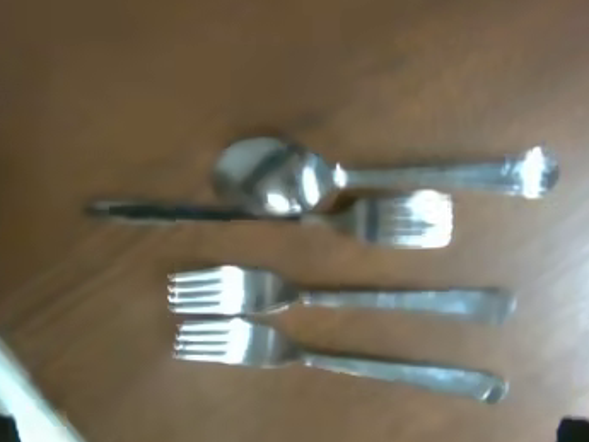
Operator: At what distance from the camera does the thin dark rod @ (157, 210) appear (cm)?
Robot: Depth: 31.6 cm.
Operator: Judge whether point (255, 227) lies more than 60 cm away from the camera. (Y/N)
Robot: N
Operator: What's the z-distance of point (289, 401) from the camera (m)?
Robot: Estimated at 0.329 m.
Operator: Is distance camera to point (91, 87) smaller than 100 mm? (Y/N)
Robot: N
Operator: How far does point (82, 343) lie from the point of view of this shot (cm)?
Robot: 32.6 cm or so.
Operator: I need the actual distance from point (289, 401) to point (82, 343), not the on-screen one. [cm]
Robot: Around 12.9 cm.
